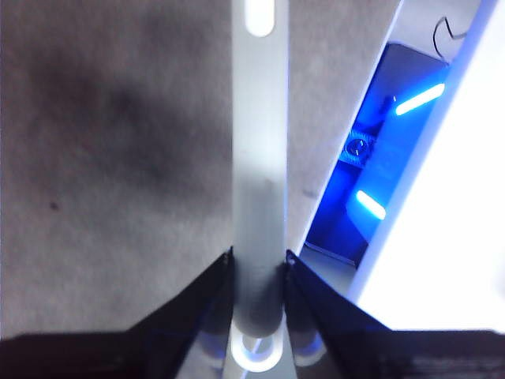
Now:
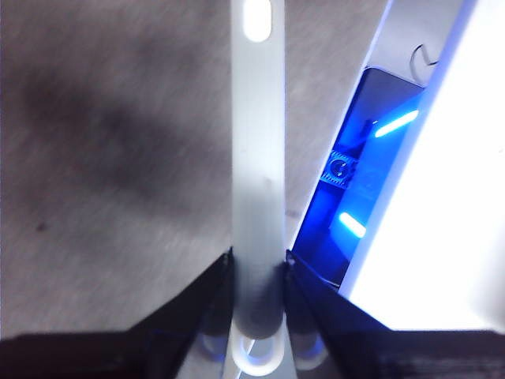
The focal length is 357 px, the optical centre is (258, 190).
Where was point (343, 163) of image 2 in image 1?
[361, 141]
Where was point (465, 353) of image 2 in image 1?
on the gripper
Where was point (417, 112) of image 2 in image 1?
[442, 88]
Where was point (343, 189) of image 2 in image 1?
[360, 168]
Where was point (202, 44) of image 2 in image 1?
[214, 18]
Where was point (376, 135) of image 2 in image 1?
[396, 113]
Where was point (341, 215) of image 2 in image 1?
[358, 195]
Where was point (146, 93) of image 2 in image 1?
[156, 70]
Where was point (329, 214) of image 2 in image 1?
[345, 193]
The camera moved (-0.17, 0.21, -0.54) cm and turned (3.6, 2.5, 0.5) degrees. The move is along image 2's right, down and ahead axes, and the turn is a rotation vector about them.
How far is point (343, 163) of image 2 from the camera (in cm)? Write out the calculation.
Match in image 1: (361, 141)
Lens distortion: small
Without the rotation = (361, 141) rotated by (-3.6, -2.5, -0.5) degrees = (343, 163)
Disparity in x = 343 - 343 = 0 px, too small to triangulate
Estimated depth ≈ 83.1 cm
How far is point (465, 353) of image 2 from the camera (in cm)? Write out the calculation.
Match in image 1: it moves with the camera, so can't triangulate
Estimated depth ≈ 5.3 cm
